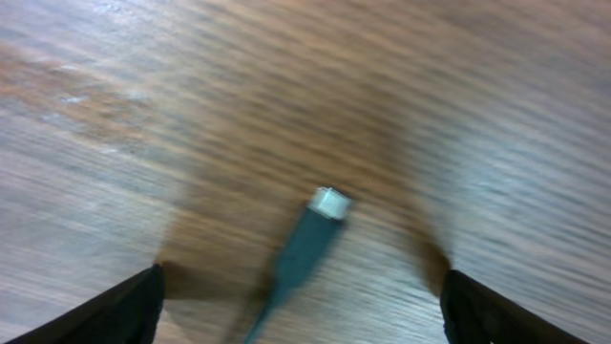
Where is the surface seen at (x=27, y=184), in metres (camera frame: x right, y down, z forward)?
(-0.077, 0.004, 0.085)

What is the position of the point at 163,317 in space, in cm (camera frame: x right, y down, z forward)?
(-4.6, 4.9, 10.2)

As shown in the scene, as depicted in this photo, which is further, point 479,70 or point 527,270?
point 527,270

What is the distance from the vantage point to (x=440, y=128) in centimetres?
8.0

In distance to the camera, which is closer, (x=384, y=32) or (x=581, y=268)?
(x=384, y=32)

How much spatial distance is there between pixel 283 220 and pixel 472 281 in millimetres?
53

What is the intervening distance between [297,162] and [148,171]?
41 millimetres

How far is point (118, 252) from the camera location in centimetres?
9.3

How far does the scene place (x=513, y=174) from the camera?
0.085 m

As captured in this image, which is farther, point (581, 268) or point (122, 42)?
point (581, 268)

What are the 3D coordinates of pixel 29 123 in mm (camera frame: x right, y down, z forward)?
(-71, -12, 80)

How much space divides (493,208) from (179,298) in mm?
100

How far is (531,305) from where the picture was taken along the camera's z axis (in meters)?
0.100

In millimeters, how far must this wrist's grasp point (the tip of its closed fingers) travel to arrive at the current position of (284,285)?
6

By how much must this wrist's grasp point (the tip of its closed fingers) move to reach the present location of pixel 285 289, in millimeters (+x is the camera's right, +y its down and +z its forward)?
(-5, 2, 3)

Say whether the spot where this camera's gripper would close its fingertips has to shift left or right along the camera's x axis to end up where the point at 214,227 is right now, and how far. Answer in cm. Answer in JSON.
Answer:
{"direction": "left", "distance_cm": 2.6}

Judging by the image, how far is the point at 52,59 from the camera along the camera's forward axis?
0.074 meters

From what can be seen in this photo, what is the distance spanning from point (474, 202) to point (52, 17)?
0.117 m

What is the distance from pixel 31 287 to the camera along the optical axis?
0.320ft

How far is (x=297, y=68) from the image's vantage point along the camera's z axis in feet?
0.246

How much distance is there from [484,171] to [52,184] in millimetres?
119

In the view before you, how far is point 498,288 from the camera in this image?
9.8cm

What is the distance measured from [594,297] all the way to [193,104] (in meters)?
0.136

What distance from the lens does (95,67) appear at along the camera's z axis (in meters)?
0.075
